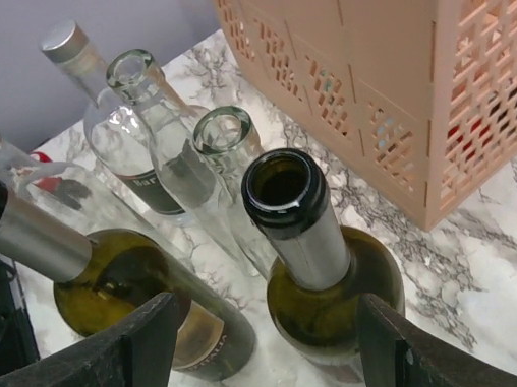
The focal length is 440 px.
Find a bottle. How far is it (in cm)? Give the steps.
Position in the image: (109, 268)
Edges: (73, 328), (112, 229)
Size in pixels = sqrt((112 - 73)**2 + (328 - 229)**2) = 106 px
Real size ~ 6.3 cm
Distance = focal length * real size / size in pixels = 440 * 6.3 / 106 = 26.2 cm
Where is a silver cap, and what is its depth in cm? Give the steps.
Position in the image: (64, 41)
Edges: (47, 56), (79, 28)
Size in pixels = sqrt((79 - 47)**2 + (56 - 28)**2) = 43 px
Real size ~ 3.1 cm
Distance = focal length * real size / size in pixels = 440 * 3.1 / 43 = 31.7 cm
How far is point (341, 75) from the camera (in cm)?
34.8
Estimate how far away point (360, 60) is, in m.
0.307
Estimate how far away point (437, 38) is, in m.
0.228
